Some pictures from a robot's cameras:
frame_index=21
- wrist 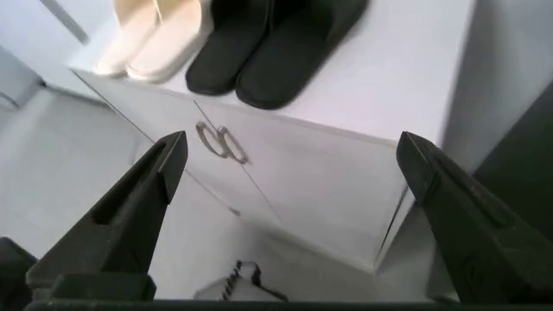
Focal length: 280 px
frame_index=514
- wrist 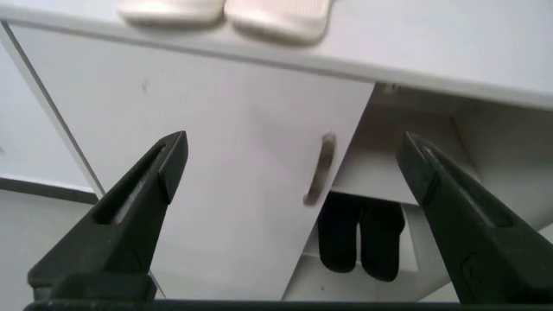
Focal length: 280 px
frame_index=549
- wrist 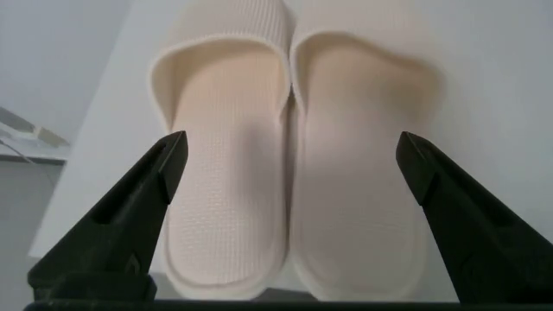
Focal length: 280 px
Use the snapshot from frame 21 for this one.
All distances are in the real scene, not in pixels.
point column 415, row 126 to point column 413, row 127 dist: 2 mm.
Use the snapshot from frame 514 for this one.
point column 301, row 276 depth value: 698 mm.
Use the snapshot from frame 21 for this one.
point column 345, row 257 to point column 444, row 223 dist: 879 mm.
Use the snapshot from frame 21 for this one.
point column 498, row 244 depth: 71 mm.
